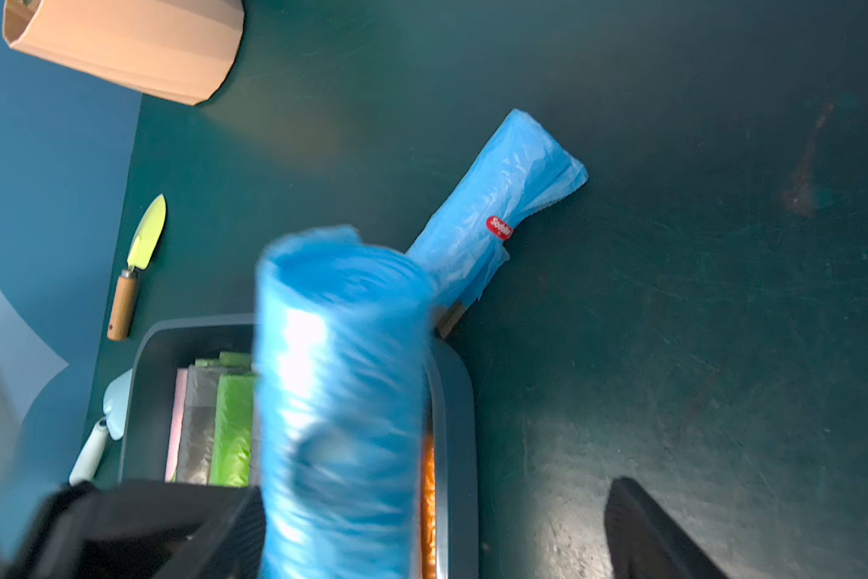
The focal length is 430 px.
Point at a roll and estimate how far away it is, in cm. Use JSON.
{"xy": [340, 414], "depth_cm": 11.1}
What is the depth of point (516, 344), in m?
0.29
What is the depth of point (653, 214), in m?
0.25
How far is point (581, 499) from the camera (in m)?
0.25
